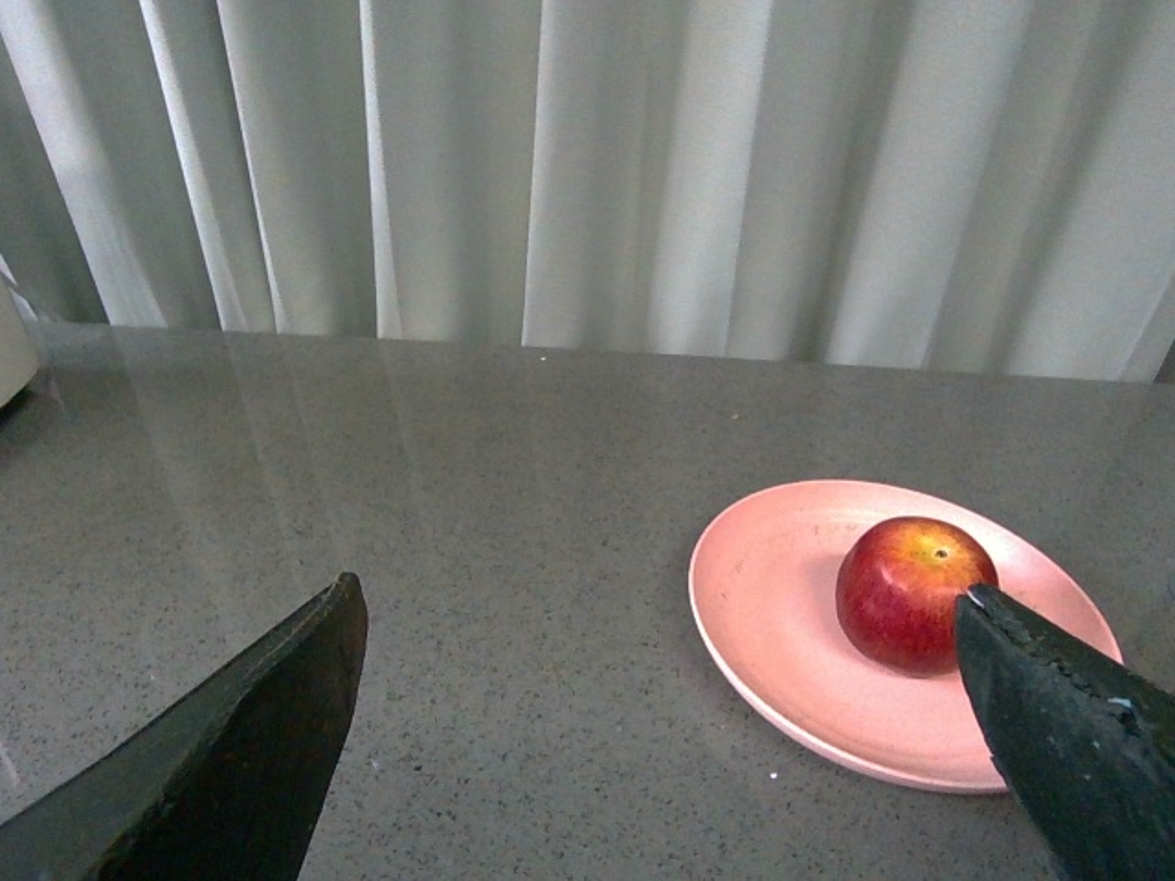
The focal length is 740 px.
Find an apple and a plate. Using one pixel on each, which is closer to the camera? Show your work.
Apple: at (909, 591), depth ~ 35.7 cm
Plate: at (772, 608), depth ~ 42.5 cm
Depths: 35.7 < 42.5
Answer: apple
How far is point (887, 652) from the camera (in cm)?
37.2
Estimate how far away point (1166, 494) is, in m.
0.54
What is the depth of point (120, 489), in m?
0.54
